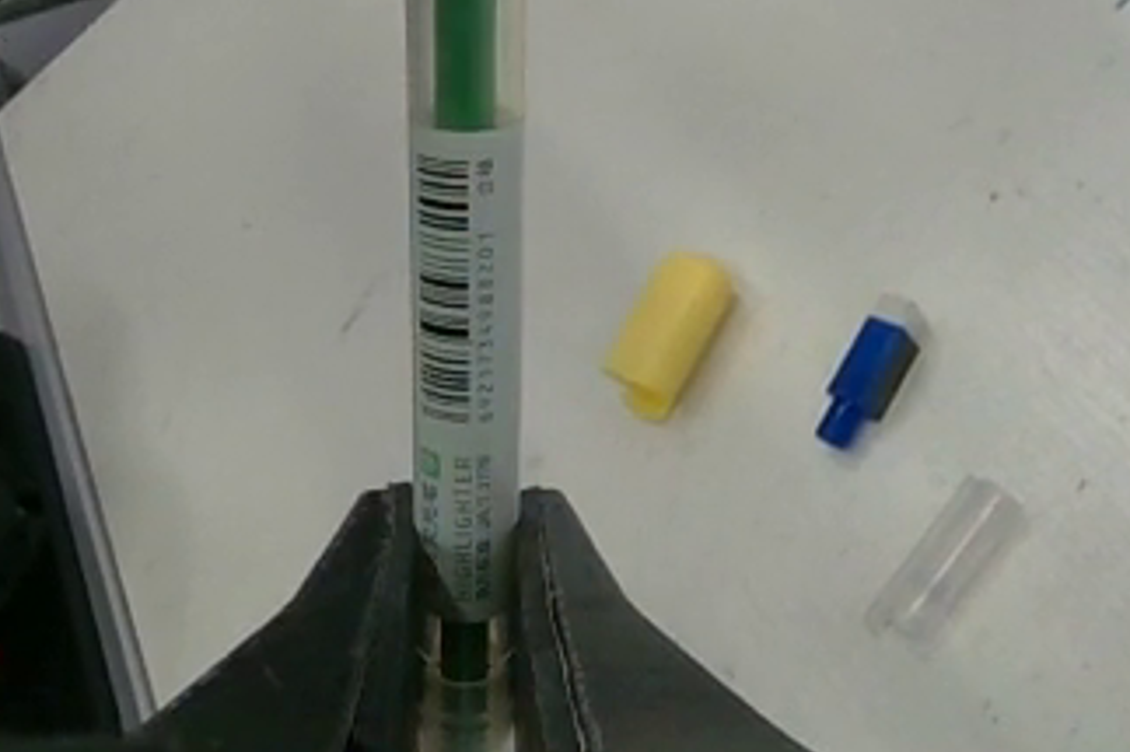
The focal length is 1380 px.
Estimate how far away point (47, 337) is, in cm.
54.8
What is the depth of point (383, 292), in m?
0.461
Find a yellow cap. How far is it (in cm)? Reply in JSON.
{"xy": [666, 337], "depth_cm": 37.1}
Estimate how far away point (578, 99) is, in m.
0.452
